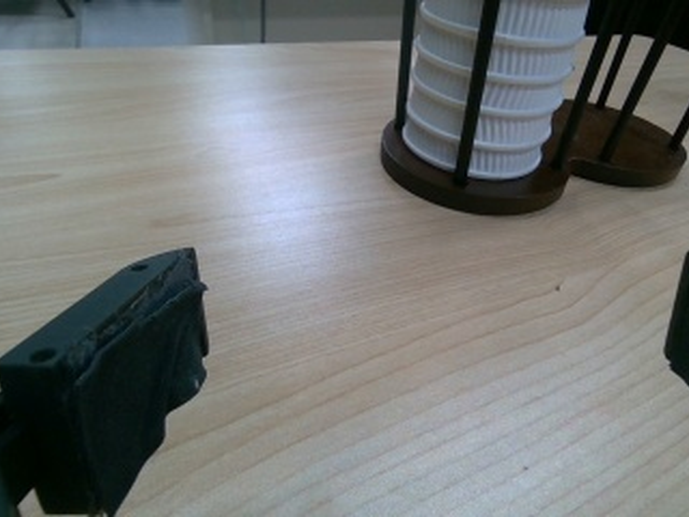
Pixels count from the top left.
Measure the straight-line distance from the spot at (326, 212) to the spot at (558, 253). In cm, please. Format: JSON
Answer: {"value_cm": 11.0}
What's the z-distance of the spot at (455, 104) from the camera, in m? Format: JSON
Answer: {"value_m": 0.214}
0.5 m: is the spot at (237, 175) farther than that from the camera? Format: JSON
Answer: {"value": false}
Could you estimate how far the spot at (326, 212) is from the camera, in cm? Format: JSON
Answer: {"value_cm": 22.3}
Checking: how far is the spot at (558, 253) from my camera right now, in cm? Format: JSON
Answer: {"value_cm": 20.8}
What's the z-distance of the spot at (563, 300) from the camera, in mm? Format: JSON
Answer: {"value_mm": 183}
